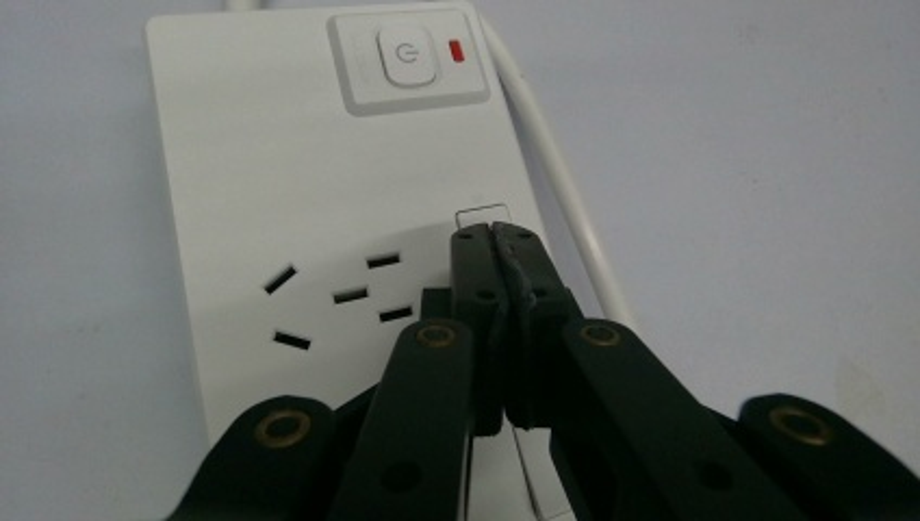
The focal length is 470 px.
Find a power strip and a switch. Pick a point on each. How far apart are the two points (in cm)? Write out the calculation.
Power strip: at (343, 153), depth ≈ 11.5 cm
Switch: at (404, 42), depth ≈ 12.3 cm
Gap across the image ≈ 3.4 cm
Depth gap = 12.3 - 11.5 = 0.8 cm
Distance = sqrt(gap across the image^2 + depth gap^2) = sqrt(3.4^2 + 0.8^2) = 3.5 cm
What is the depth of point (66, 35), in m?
0.13
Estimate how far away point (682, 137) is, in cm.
17.1
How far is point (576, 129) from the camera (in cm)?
16.1
